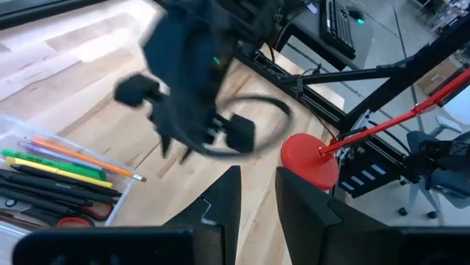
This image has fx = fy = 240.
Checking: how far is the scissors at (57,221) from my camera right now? Around 308 mm
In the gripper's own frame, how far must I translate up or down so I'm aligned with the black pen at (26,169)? Down: 99 mm
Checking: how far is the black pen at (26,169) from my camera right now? Around 321 mm
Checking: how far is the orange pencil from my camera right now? Around 358 mm
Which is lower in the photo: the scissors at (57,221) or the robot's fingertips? The scissors at (57,221)
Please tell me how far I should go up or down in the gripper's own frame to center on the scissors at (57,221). Down: 156 mm
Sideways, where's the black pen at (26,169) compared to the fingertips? Left: 298 mm
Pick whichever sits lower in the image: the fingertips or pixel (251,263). Pixel (251,263)
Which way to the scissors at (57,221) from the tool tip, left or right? Left
